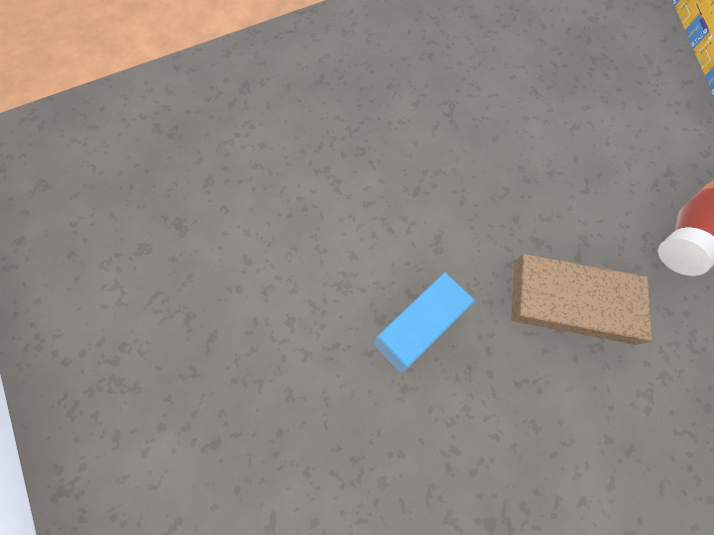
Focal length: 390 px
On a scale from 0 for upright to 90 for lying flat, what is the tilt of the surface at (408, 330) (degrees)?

90

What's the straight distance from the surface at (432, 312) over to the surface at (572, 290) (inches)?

3.9

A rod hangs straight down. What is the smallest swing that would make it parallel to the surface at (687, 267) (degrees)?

0

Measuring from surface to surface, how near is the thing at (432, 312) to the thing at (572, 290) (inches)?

1.3

